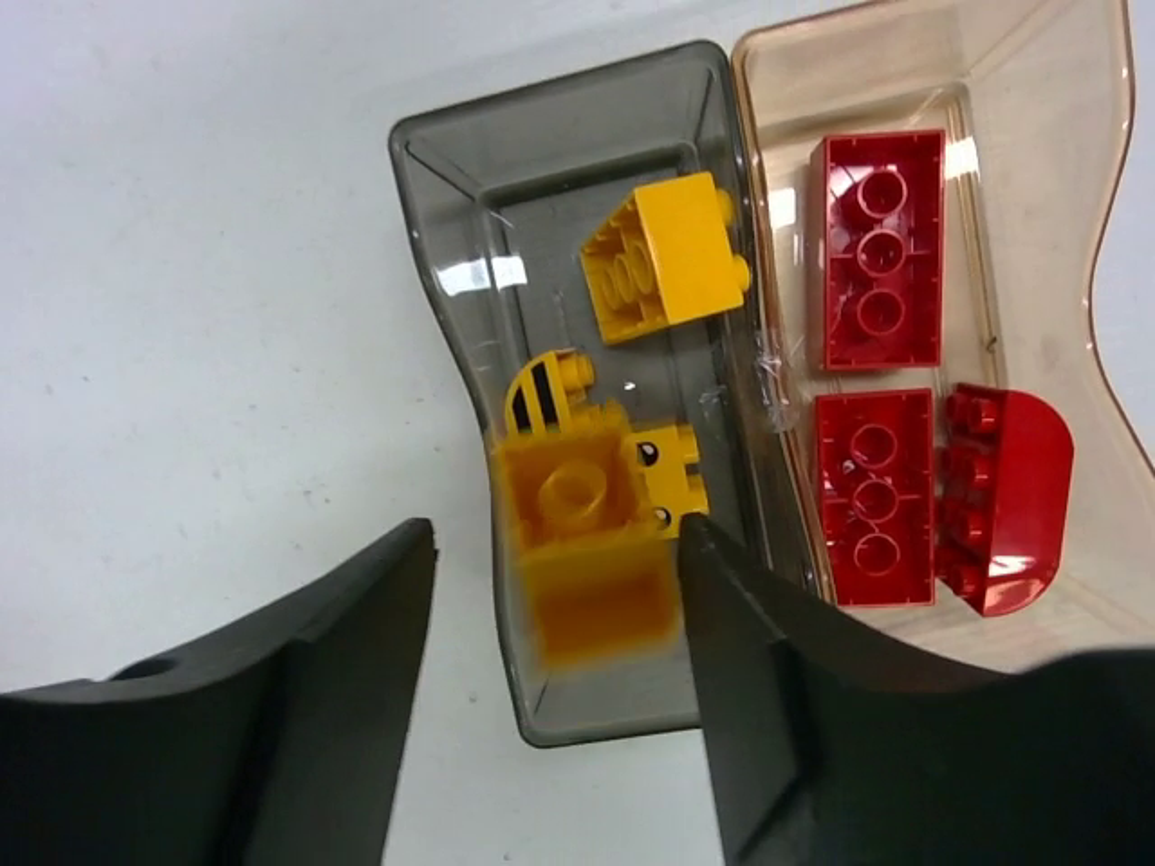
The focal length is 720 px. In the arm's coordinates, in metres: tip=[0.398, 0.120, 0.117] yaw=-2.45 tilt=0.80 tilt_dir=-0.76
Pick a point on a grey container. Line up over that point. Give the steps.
Grey container: at (567, 170)
Where the gripper would land: (577, 503)
Gap right in the picture ≈ -0.008 m
Gap up in the picture ≈ 0.097 m
Picture right, in the arm's axes = (cos(yaw), sin(yaw)) = (cos(-2.45), sin(-2.45)) = (-0.770, -0.638)
Picture up, in the arm's axes = (-sin(yaw), cos(yaw)) = (0.638, -0.770)
Move = gap right * picture right + gap up * picture up = -0.008 * (-0.770, -0.638) + 0.097 * (0.638, -0.770) = (0.068, -0.070) m
New position = tip + move = (0.398, 0.120) + (0.068, -0.070) = (0.466, 0.050) m
Length of the move = sqrt(0.068^2 + (-0.070)^2) = 0.098 m
Lined up to begin with (within 0.02 m)? 0.098 >= 0.02, so no
